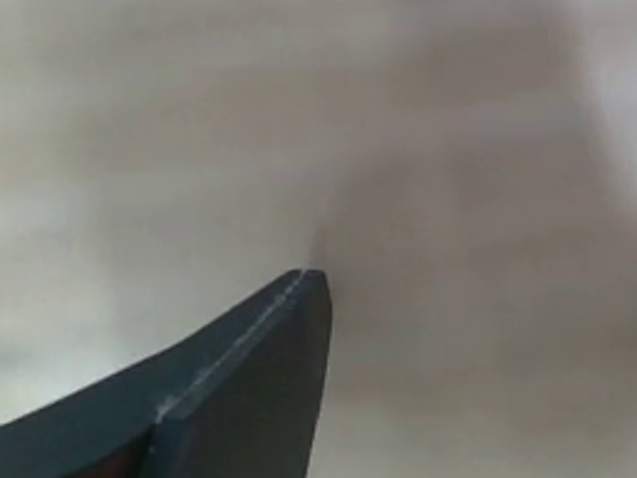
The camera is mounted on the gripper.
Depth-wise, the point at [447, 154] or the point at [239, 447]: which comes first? the point at [239, 447]
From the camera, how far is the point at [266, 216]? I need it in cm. 15.8 cm
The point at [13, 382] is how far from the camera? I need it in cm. 17.0 cm
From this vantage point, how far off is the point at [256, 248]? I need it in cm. 15.9 cm
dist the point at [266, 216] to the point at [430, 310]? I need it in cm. 3.0 cm
